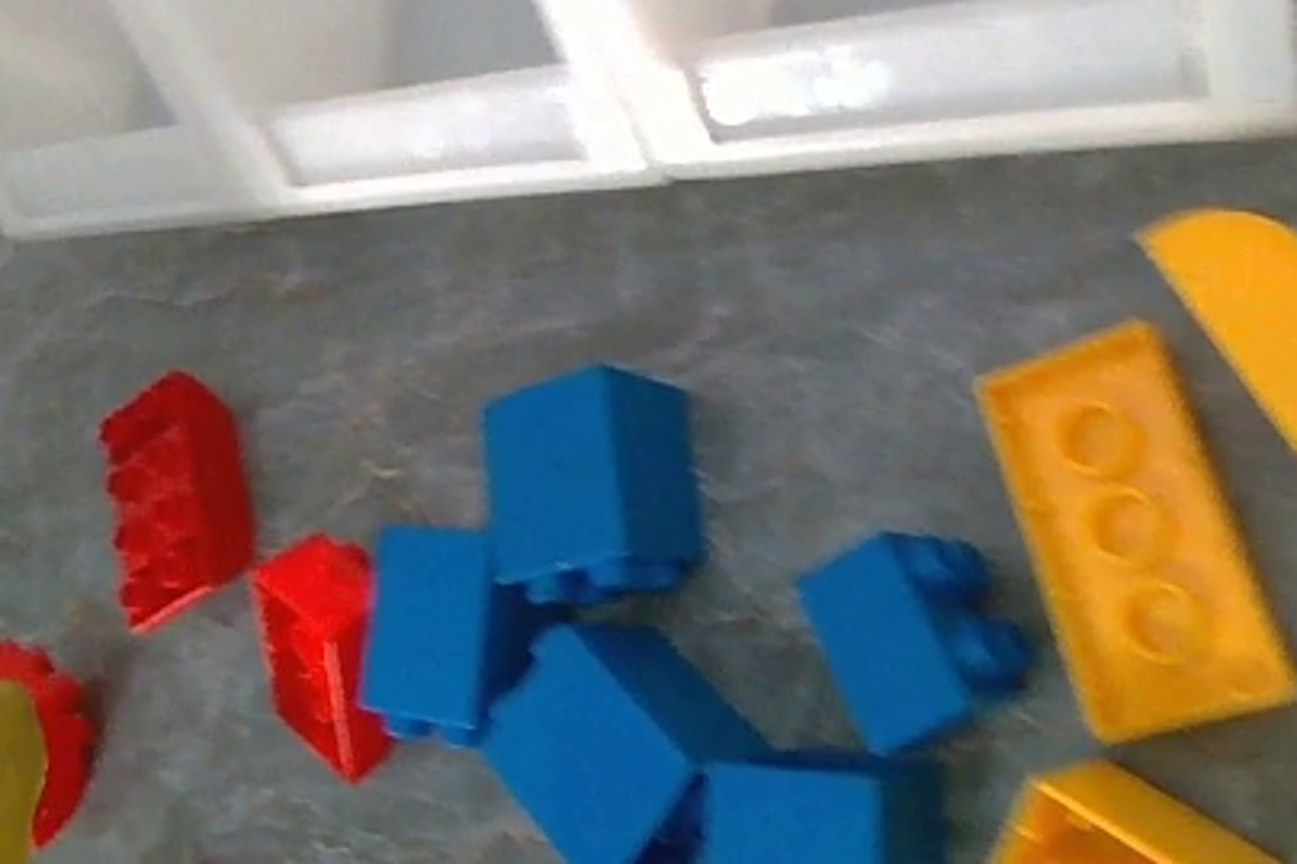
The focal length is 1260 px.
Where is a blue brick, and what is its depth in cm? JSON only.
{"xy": [919, 653], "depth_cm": 20.4}
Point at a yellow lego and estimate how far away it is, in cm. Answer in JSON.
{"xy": [1166, 637], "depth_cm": 20.5}
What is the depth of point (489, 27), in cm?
33.4
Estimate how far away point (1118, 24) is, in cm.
20.0
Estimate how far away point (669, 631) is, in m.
0.265
